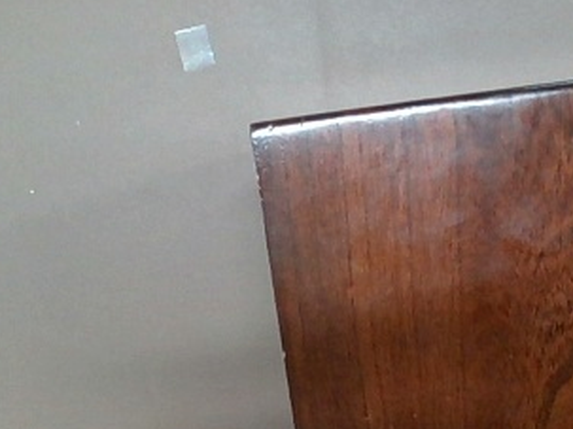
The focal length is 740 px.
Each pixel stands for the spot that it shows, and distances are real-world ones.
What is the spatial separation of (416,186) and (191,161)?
0.846 ft

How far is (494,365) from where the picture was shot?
349 mm

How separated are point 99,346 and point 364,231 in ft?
1.022

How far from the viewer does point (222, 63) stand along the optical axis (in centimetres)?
56.1

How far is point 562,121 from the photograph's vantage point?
1.115 ft

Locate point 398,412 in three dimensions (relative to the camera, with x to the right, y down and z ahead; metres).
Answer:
(0.056, 0.099, 0.354)

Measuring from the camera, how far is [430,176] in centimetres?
34.6

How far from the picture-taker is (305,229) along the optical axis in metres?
0.353

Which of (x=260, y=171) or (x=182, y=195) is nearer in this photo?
(x=260, y=171)

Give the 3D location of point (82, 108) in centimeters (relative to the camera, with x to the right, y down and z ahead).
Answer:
(-15.2, -7.8, 57.1)

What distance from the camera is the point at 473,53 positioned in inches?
21.45

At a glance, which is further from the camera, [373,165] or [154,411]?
[154,411]

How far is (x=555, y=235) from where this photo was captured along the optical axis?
0.343 meters

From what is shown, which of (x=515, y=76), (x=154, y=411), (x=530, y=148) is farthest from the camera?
(x=154, y=411)

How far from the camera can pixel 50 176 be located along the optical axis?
1.892ft

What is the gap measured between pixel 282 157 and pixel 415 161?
62mm

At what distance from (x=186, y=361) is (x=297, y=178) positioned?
0.901 ft

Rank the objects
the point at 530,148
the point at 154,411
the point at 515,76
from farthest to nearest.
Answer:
the point at 154,411
the point at 515,76
the point at 530,148

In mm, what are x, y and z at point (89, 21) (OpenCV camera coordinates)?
(-144, -140, 567)

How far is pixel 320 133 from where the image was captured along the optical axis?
350 mm

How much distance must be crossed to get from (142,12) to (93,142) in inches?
4.04

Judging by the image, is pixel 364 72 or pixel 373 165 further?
pixel 364 72

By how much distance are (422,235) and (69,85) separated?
335 millimetres
